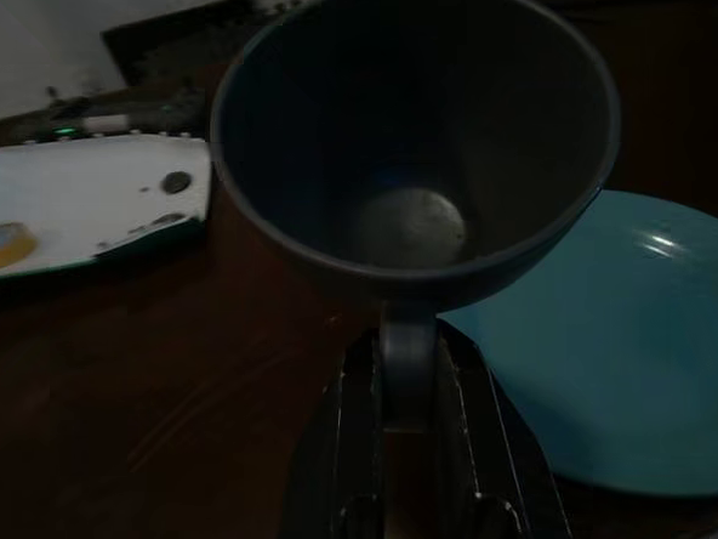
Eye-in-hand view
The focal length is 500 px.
- depth at the light blue plate at column 633, row 352: 10.1 inches
- estimated 3D distance, point column 683, row 489 to the light blue plate at column 633, row 352: 3.1 inches
- sensor-to-point column 143, row 393 distance: 11.4 inches
- measured depth of point column 36, row 154: 17.8 inches
- farther target (point column 226, row 96, point column 687, row 254): point column 687, row 254
